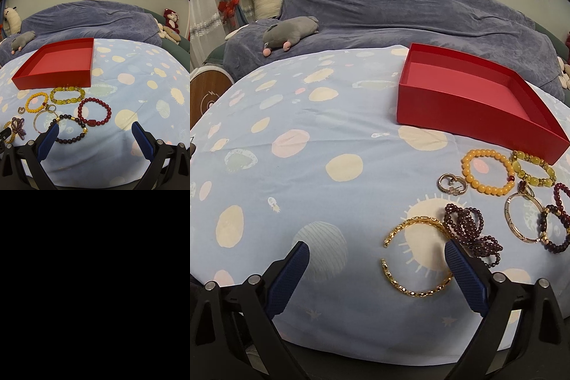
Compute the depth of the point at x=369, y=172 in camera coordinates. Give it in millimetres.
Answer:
Approx. 161 mm
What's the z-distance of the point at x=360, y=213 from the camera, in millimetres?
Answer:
Approx. 140 mm
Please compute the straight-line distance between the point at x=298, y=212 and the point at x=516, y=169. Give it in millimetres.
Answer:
Approx. 231 mm
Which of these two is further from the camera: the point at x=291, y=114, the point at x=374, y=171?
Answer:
The point at x=291, y=114
